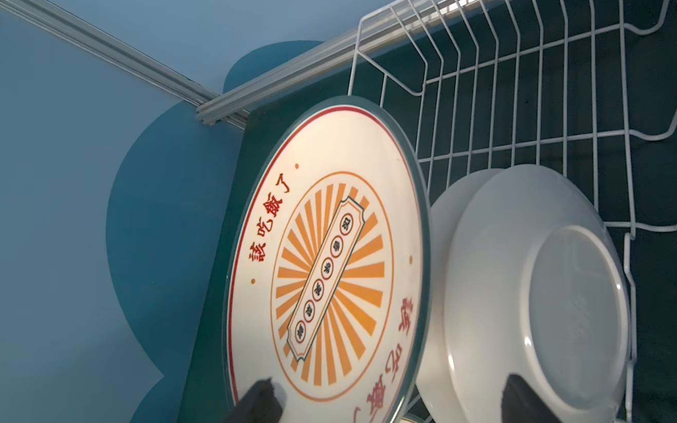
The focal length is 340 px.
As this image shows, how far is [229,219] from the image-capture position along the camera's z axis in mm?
814

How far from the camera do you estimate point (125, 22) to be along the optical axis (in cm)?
66.9

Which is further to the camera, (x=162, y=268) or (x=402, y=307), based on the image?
(x=162, y=268)

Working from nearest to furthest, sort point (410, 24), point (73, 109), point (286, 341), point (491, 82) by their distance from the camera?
1. point (286, 341)
2. point (491, 82)
3. point (410, 24)
4. point (73, 109)

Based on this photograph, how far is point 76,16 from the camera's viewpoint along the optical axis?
67.3 cm

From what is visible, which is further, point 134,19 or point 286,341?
point 134,19

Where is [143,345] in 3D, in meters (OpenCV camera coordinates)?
(-0.395, 0.257, 0.769)

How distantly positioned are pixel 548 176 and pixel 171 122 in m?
0.797

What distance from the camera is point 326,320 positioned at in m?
0.206

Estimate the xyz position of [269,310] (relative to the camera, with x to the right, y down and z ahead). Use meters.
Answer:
(-0.046, 0.063, 0.246)

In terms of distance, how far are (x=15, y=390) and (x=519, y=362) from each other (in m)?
0.796

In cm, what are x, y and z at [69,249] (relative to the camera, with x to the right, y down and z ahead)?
(-48.4, 6.3, 69.3)

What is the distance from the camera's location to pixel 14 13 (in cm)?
64.2

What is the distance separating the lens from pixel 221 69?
747 millimetres

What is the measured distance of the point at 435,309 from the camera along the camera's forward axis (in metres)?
0.207

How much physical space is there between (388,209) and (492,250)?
76mm

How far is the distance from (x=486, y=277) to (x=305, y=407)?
4.97 inches

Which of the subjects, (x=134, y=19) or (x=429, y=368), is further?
(x=134, y=19)

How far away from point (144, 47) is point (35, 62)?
6.66 inches

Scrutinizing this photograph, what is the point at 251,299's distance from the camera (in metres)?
0.260

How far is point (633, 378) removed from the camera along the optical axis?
25.4 centimetres

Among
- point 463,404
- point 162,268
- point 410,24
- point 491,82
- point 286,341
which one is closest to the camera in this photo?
point 463,404

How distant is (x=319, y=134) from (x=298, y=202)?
0.152 feet
